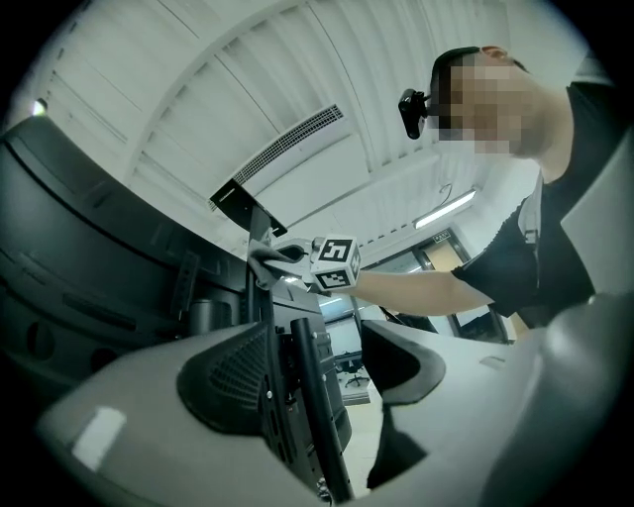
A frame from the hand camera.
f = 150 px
- Of pixel (321,271) and pixel (305,307), which is a longer way from the camera?
- Pixel (305,307).
- depth from camera for pixel (373,330)
Answer in centimetres.
- 7.4 cm.
- Compared to pixel (222,138), how much farther from the lens is pixel (182,184) (centimetres)?
- 20.9 cm.
- Can you tell if pixel (233,230) is closer to the camera than pixel (317,170)? Answer yes or no.
- No.
- What's the spatial distance between pixel (321,271) and pixel (222,138) (centimetres)?
- 149.4 cm.
